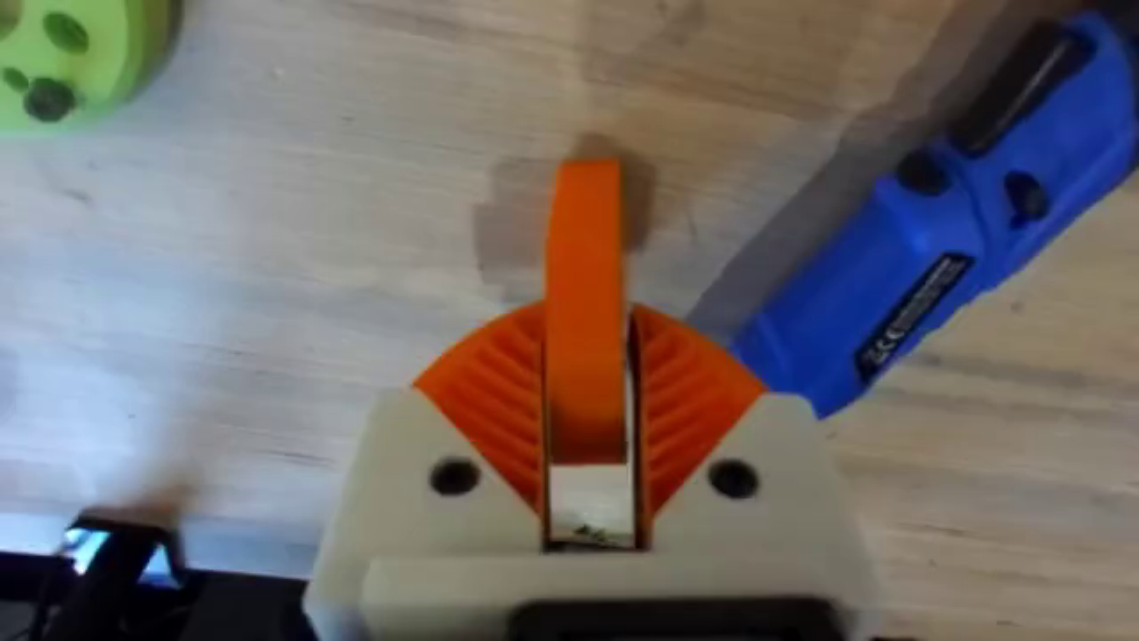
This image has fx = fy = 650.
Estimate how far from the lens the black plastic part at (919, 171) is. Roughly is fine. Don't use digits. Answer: One hundred eighty-seven millimetres.
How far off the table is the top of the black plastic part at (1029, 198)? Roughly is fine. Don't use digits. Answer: Forty-two millimetres.
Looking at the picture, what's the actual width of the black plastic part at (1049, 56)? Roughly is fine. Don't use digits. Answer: Fourteen millimetres.
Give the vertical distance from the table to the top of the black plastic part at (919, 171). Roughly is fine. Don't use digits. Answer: Thirty-four millimetres.
